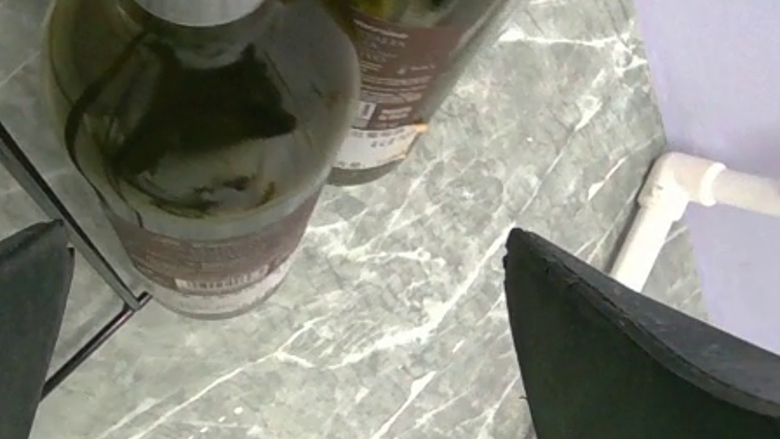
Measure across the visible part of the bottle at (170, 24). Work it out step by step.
True size ≈ 6.4 cm
Edges: (47, 24), (343, 24)
Size in the image = 343 - 47 = 296 px
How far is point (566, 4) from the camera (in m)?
0.483
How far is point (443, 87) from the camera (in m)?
0.261
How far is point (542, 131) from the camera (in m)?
0.499
